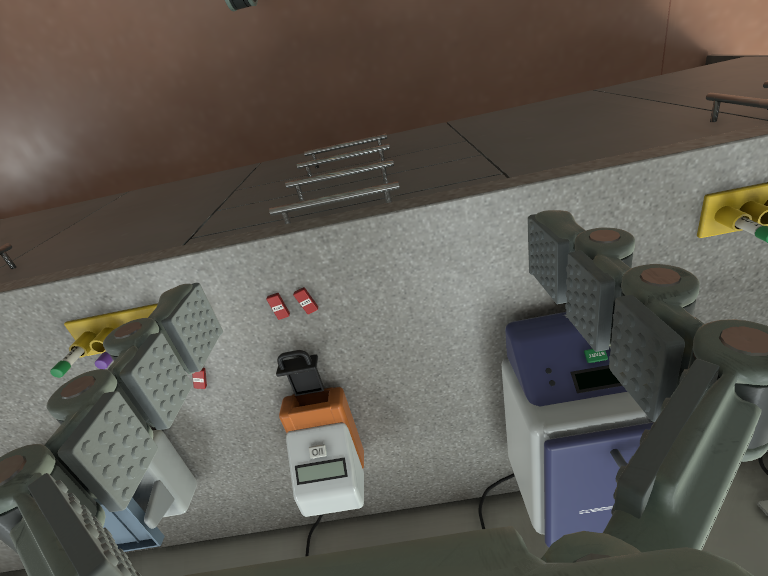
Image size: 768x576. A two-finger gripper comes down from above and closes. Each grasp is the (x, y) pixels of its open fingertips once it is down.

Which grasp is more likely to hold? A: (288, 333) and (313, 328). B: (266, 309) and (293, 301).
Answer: B

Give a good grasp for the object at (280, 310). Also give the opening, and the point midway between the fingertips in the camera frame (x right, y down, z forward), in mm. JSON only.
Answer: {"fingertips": [[265, 308], [291, 300]], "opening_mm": 40, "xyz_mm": [-147, 23, 578]}

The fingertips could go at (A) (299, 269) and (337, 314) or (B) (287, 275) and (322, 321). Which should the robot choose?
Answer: B

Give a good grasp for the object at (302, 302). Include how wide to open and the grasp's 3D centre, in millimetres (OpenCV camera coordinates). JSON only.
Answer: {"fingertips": [[294, 305], [318, 293]], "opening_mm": 40, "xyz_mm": [-108, 16, 575]}

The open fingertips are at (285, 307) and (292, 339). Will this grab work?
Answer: No

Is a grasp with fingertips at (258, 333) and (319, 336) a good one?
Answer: No

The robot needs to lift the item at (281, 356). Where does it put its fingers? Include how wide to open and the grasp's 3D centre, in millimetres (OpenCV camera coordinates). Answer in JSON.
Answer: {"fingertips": [[267, 344], [326, 346]], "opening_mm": 86, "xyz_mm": [-127, 85, 605]}

